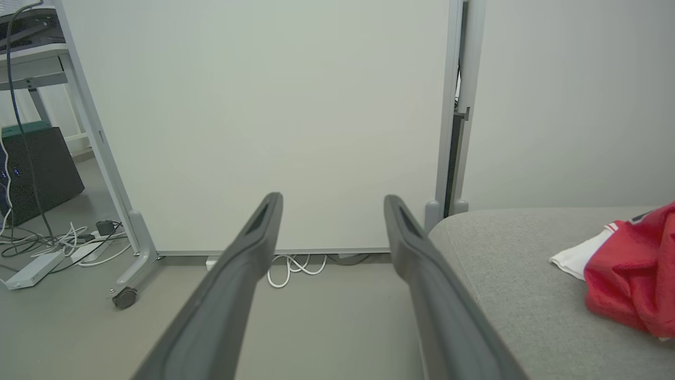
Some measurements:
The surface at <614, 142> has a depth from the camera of 65 centimeters.
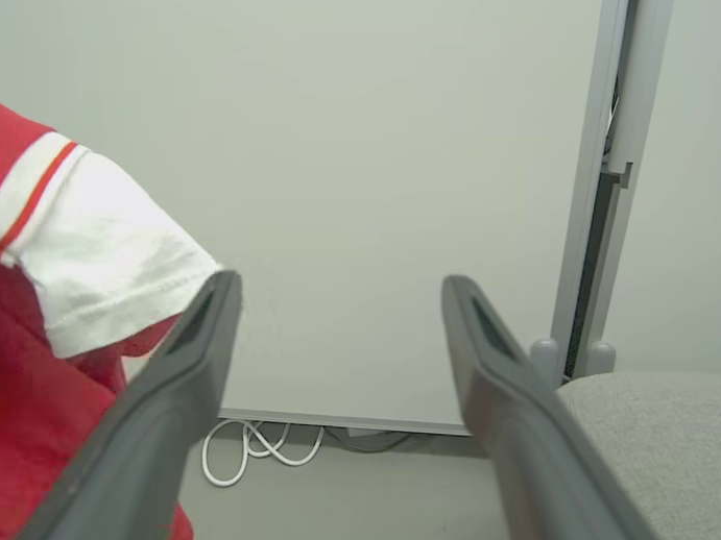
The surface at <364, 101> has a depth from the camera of 66 centimeters.
